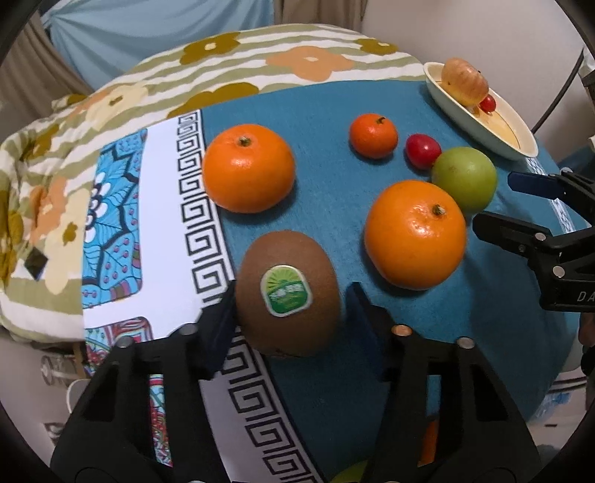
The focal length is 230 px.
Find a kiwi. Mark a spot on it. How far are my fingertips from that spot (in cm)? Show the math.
Where the fingertips would meet: at (295, 287), depth ≈ 13.1 cm
Kiwi: at (288, 301), depth ≈ 8.7 cm
Ahead = object depth - fingertip depth = 8.7 - 13.1 = -4.4 cm
Right of the fingertips ≈ -0.3 cm
Down from the fingertips ≈ -0.6 cm
Straight-line distance = √(ahead² + right² + down²) = √((-4.4)² + (-0.3)² + (-0.6)²) = 4.5 cm
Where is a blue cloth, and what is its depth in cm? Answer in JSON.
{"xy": [333, 398], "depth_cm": 9.7}
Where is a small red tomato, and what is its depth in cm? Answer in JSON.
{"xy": [422, 149], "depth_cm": 15.1}
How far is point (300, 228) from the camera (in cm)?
14.3
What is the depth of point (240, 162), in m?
0.11
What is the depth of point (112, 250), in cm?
13.0
